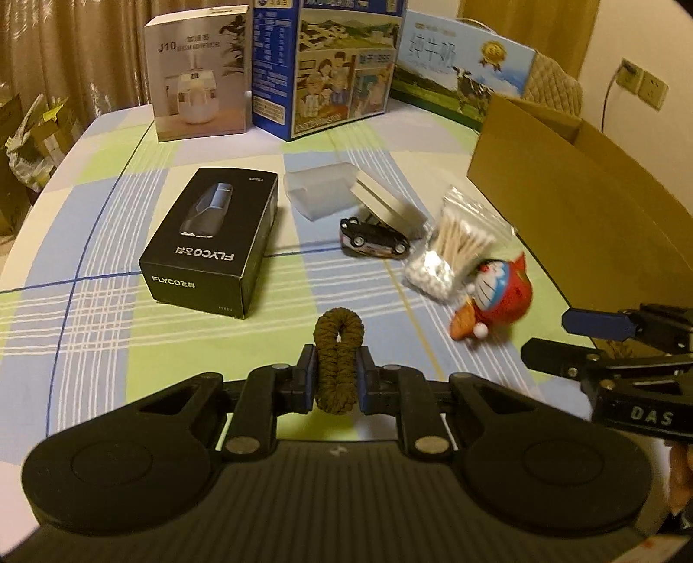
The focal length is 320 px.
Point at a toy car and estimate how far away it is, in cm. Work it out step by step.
Pixel: (371, 239)
Endpoints: (340, 231), (409, 245)
Span in the image = √((409 − 340)² + (245 − 231)²) = 70 px
True span ≈ 6.1 cm
Distance = focal length × true span ÷ span in the image = 320 × 6.1 ÷ 70 = 27.9 cm
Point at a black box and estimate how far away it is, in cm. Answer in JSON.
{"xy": [200, 260], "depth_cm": 20.0}
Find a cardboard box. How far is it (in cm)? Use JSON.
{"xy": [323, 57], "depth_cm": 34.6}
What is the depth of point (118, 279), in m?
0.23
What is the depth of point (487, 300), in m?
0.20
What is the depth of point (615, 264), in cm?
20.2
